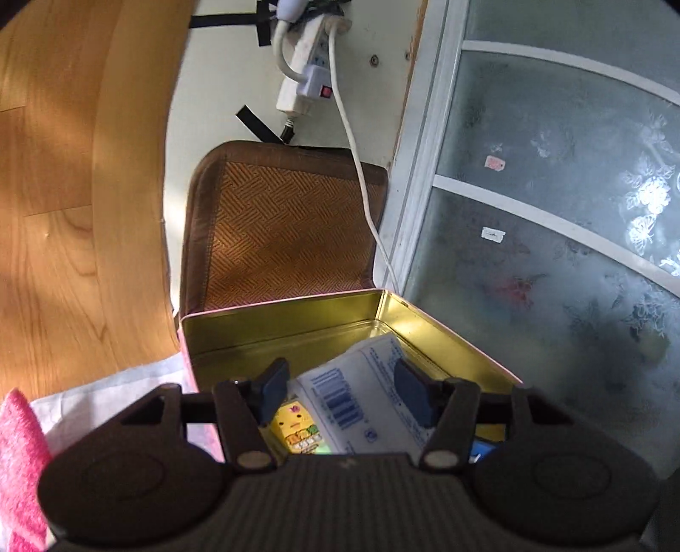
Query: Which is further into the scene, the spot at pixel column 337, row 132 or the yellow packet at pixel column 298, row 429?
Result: the spot at pixel column 337, row 132
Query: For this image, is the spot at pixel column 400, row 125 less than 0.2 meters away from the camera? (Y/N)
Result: N
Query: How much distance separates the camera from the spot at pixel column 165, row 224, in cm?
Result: 33.4 centimeters
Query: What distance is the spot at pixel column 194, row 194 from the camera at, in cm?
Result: 32.8 centimeters
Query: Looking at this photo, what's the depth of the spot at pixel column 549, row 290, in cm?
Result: 43.0 centimeters
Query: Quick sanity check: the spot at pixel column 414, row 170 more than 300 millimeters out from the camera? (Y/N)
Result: Y
